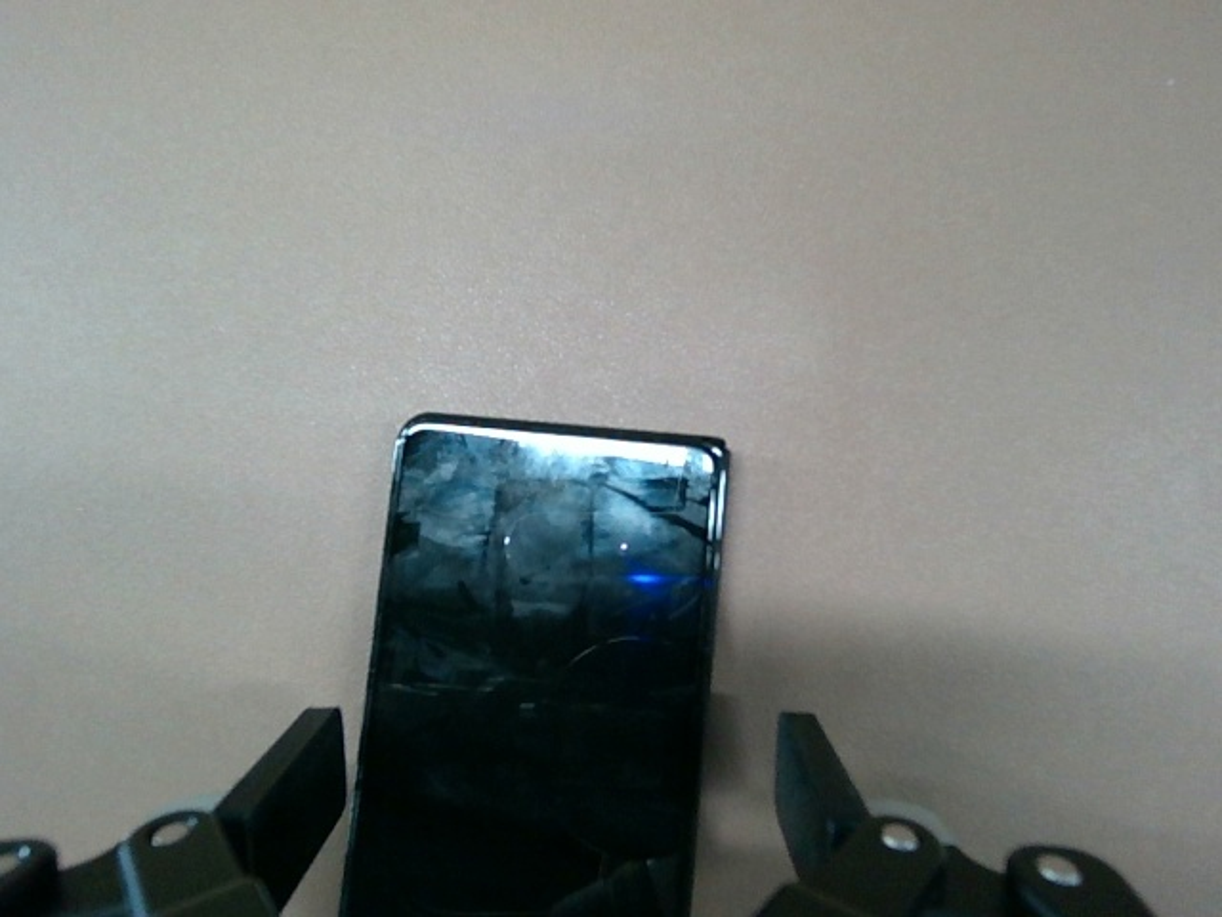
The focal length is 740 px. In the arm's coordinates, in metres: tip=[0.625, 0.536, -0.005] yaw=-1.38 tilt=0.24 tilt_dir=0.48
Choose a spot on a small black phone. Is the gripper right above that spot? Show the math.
Small black phone: at (537, 698)
Where the gripper would land: (567, 730)
Gap right in the image ≈ -0.004 m
Gap up in the image ≈ 0.009 m
Image right, in the arm's axes = (cos(yaw), sin(yaw)) = (cos(-1.38), sin(-1.38)) = (0.190, -0.982)
Image up, in the arm's axes = (-sin(yaw), cos(yaw)) = (0.982, 0.190)
Move = gap right × image right + gap up × image up = -0.004 × (0.190, -0.982) + 0.009 × (0.982, 0.190) = (0.008, 0.006) m
New position = tip + move = (0.625, 0.536) + (0.008, 0.006) = (0.633, 0.542) m
Length of the move = √(0.008² + 0.006²) = 0.010 m
Lined up (within 0.02 m)? 0.010 < 0.02, so yes
